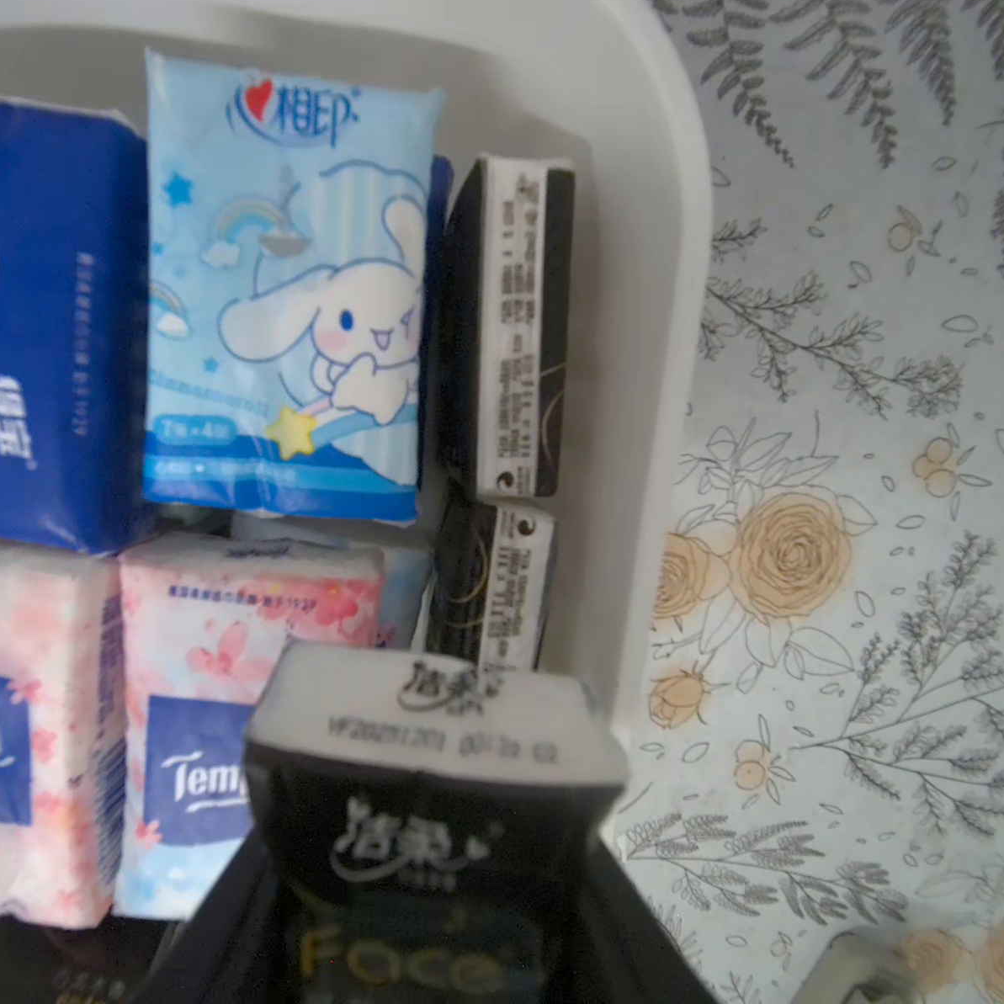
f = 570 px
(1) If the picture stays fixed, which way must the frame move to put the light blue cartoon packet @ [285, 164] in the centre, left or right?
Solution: Left
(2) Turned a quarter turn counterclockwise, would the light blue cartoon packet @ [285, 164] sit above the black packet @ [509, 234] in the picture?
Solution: No
